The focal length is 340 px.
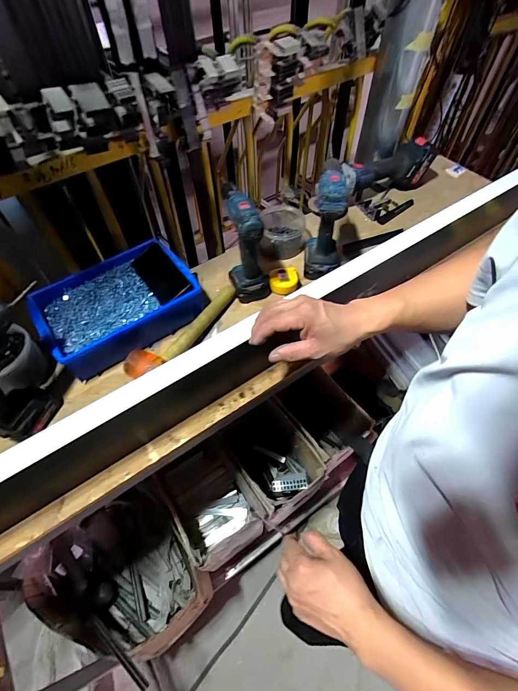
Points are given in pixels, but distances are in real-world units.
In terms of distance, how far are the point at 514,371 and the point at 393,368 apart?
3.103 feet

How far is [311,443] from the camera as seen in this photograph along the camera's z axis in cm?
98.3

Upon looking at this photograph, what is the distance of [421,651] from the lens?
13.25 inches

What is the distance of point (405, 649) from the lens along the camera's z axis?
341 millimetres

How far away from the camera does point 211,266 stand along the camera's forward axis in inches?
32.16

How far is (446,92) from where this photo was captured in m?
1.16

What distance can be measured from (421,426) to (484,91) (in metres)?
1.74

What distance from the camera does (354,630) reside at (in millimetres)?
368

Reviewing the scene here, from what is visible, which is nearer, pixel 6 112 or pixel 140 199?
pixel 6 112

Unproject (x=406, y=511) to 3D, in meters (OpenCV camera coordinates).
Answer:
(0.165, 0.185, 0.379)

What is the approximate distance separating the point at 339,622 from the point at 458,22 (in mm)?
1492

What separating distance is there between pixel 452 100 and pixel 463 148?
0.64 m

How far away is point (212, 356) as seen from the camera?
20.33 inches

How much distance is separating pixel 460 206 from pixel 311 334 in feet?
1.76

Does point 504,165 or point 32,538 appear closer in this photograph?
point 32,538

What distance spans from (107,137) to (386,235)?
2.174 ft

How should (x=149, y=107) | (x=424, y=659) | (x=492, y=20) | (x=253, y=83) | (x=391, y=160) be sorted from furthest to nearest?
(x=492, y=20) > (x=391, y=160) > (x=253, y=83) > (x=149, y=107) > (x=424, y=659)

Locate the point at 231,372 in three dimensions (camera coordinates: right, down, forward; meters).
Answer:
(-0.052, 0.050, 0.637)

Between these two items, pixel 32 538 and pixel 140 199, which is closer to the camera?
pixel 32 538

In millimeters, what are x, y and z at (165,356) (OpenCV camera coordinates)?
(-174, 20, 630)

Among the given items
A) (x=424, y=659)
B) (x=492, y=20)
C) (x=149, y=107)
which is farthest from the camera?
(x=492, y=20)

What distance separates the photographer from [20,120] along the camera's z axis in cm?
56.5

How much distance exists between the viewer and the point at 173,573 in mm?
960
